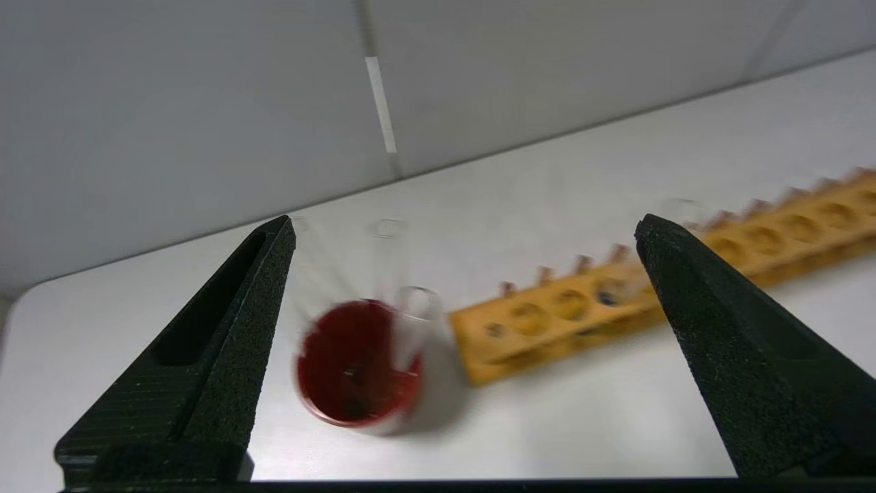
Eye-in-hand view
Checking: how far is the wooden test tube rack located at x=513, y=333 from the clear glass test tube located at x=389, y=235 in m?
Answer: Around 0.184 meters, point to point.
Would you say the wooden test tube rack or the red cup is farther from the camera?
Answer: The red cup is farther.
